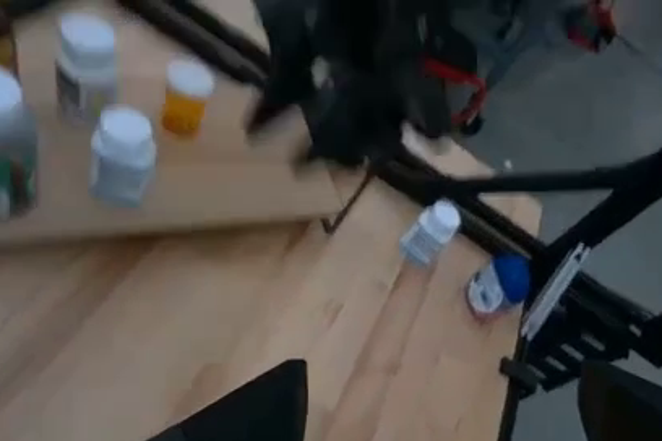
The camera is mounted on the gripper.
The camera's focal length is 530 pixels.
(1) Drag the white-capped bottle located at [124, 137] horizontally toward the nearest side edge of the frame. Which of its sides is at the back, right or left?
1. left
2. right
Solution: 2
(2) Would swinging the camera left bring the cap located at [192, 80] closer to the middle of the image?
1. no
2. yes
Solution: 2
